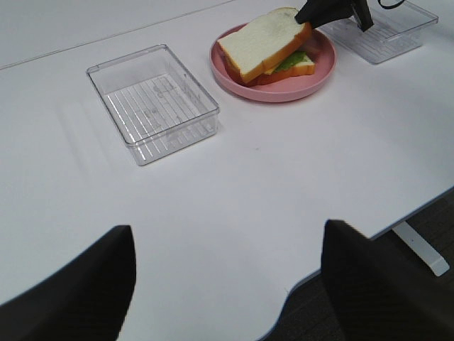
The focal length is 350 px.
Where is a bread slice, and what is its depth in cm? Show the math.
Pixel: (254, 49)
Endpoints: (230, 63), (296, 22)
Span in the image = √((296 - 230)² + (63 - 22)²) = 78 px
Real span ≈ 12.9 cm
Depth = focal length × real span / span in the image = 350 × 12.9 / 78 = 57.9 cm
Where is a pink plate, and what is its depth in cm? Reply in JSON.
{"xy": [294, 88], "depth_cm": 56.3}
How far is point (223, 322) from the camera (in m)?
0.338
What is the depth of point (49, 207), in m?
0.430
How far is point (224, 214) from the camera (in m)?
0.416
